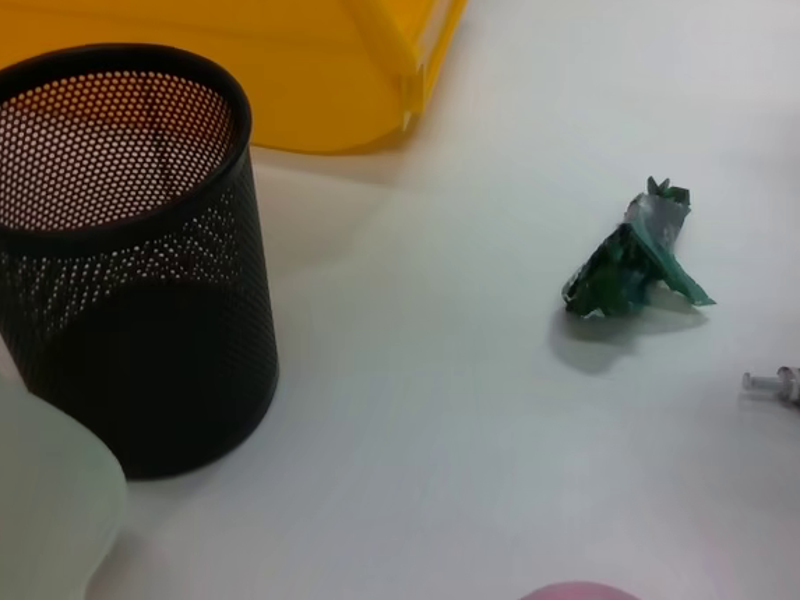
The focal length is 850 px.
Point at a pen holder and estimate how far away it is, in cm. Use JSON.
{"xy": [117, 251], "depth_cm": 19.5}
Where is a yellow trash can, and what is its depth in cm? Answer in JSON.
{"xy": [256, 30], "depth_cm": 32.6}
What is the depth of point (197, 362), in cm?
23.5
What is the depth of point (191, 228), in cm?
20.4
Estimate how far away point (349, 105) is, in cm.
34.1
